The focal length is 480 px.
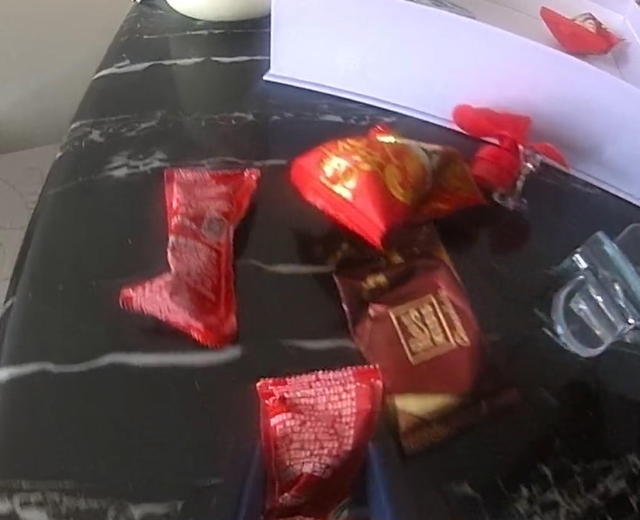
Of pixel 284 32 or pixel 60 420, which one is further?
pixel 284 32

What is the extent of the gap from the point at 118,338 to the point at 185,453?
0.149 feet

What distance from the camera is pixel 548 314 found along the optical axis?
0.160 meters

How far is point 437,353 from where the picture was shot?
0.135 metres

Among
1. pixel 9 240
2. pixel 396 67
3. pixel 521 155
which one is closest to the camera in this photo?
pixel 521 155

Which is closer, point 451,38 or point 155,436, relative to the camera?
point 155,436

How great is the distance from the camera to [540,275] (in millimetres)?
171

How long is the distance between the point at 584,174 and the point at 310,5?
15.3 centimetres

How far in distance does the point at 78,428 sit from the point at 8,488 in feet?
0.102

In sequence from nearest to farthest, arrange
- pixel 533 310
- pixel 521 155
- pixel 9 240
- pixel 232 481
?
pixel 232 481 < pixel 533 310 < pixel 521 155 < pixel 9 240

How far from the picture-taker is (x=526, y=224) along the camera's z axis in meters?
0.187

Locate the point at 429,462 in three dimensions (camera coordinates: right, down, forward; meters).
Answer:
(0.032, 0.057, 0.126)

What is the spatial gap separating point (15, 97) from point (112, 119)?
0.604m

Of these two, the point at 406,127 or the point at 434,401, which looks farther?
the point at 406,127

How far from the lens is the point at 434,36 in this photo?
7.46 inches

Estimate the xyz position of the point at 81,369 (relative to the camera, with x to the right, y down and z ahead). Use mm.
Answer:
(-76, 33, 136)

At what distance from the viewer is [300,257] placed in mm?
168

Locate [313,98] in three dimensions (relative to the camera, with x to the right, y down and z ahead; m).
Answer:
(-0.003, -0.081, 0.229)

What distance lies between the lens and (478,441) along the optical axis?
13.0cm

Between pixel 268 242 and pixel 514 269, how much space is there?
9.3 cm

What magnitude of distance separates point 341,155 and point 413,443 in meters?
0.091

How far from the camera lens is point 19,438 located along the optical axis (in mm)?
120

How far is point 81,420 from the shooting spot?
12.6cm
